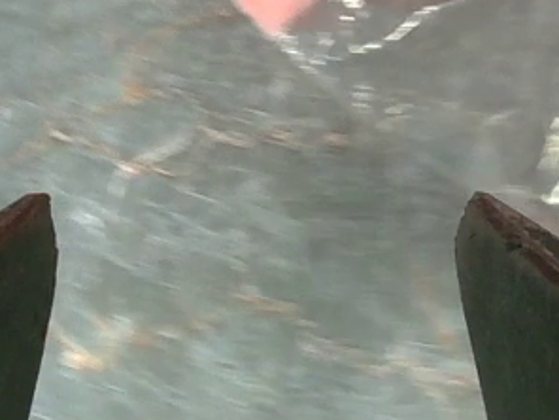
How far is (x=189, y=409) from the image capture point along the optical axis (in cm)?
24.3

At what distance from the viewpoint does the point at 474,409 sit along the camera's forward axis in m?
0.187

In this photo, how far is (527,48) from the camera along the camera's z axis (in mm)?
182

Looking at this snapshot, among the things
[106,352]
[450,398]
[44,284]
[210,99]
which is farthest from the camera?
[106,352]

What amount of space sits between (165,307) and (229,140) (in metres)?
0.055

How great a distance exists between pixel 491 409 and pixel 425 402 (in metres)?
0.063

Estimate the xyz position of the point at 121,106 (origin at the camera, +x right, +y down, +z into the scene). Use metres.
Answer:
(-0.053, -0.035, 0.273)

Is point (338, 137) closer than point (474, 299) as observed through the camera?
No

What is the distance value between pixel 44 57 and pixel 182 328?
124 millimetres

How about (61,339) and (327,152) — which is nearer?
(327,152)

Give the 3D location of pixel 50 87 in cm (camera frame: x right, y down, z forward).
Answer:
(-8.6, -4.6, 30.1)

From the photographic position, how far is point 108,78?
27.8 cm

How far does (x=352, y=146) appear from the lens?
21.2 cm

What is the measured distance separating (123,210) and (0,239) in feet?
0.493

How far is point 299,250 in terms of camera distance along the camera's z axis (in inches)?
8.69

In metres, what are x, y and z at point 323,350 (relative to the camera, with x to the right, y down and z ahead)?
(0.011, 0.035, 0.214)

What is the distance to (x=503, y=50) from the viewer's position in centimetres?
18.6

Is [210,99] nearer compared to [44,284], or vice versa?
[44,284]

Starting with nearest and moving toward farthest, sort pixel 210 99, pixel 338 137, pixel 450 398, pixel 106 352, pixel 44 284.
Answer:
1. pixel 44 284
2. pixel 450 398
3. pixel 338 137
4. pixel 210 99
5. pixel 106 352

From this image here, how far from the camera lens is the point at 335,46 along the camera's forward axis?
0.712 feet

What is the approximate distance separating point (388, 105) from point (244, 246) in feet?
0.194

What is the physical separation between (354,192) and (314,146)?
1.8 centimetres

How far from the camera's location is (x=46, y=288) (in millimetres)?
142
